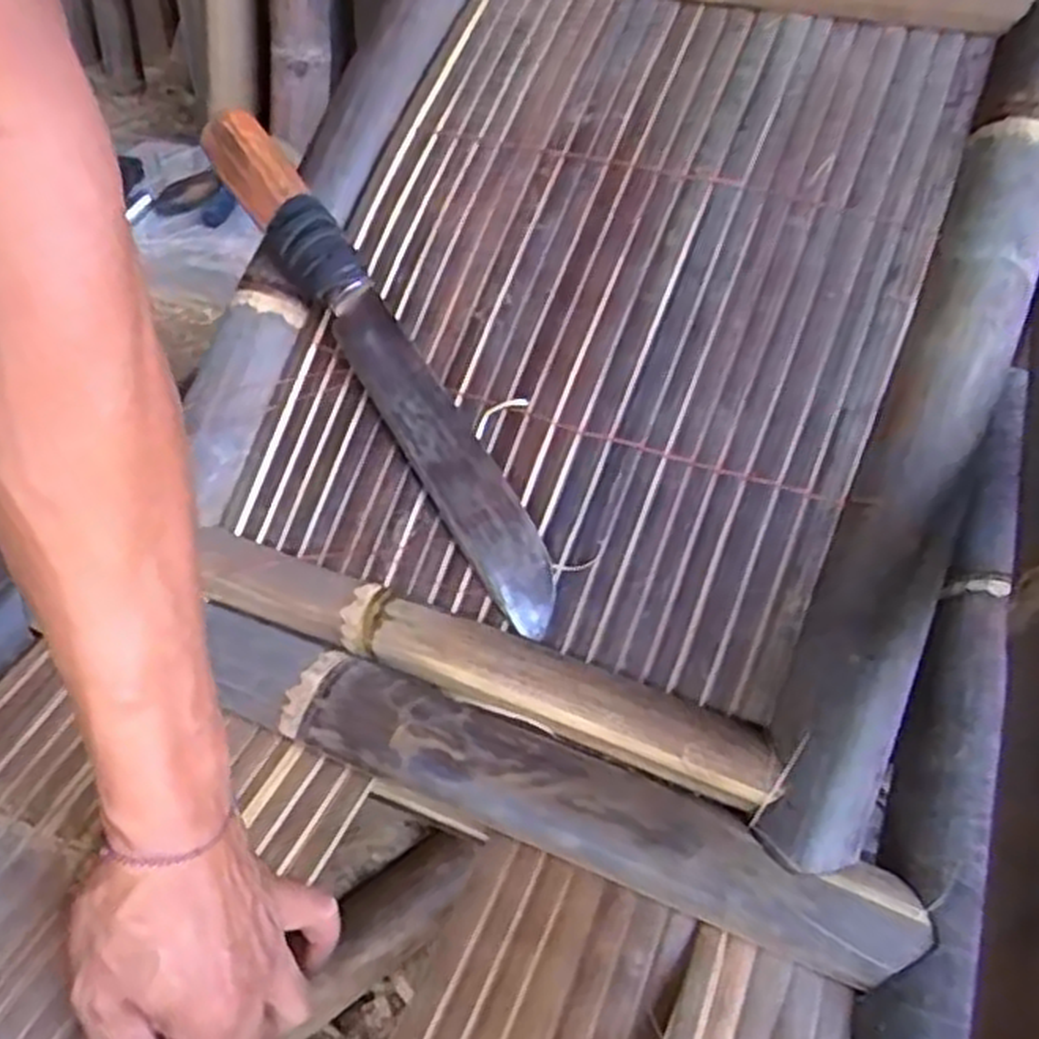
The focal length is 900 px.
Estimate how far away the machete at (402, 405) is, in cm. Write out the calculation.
Edges: (221, 115), (552, 619)
Real size ~ 33.0 cm
Size in pixels = sqrt((552 - 221)**2 + (619 - 115)**2) = 603 px
Depth = focal length * real size / size in pixels = 900 * 33.0 / 603 = 49.3 cm
